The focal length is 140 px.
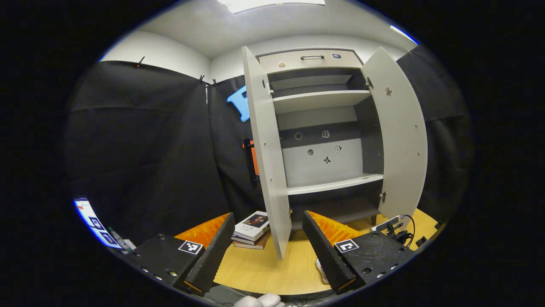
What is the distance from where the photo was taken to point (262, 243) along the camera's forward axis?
534 mm

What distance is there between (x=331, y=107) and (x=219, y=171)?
3.197 ft

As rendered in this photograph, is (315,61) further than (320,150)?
No

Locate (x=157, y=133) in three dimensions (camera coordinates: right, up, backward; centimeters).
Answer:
(-69.0, 14.4, -60.0)

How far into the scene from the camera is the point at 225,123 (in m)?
1.027

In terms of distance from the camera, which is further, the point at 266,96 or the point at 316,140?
the point at 316,140

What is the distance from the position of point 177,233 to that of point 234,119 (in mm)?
1038

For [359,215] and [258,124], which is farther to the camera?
[359,215]

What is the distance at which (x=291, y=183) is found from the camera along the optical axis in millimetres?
775

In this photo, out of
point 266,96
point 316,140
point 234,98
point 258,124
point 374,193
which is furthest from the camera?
point 234,98

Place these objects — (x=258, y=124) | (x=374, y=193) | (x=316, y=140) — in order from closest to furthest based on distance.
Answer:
(x=258, y=124)
(x=374, y=193)
(x=316, y=140)

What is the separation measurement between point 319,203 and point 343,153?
359 millimetres

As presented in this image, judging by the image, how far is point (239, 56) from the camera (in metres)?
1.369

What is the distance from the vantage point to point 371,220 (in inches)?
19.12

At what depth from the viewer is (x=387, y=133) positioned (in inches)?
15.54

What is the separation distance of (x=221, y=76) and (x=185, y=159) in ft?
4.424

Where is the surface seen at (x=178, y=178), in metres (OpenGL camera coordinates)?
(-0.587, -0.176, -0.700)

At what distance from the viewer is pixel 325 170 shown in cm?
73.6

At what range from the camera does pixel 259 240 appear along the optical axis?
558mm

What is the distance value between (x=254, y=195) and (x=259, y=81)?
0.943 m

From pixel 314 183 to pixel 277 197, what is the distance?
0.470 meters

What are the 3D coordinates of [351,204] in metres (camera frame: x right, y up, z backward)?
(0.437, -0.308, -0.604)

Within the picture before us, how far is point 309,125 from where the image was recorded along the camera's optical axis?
2.394 ft
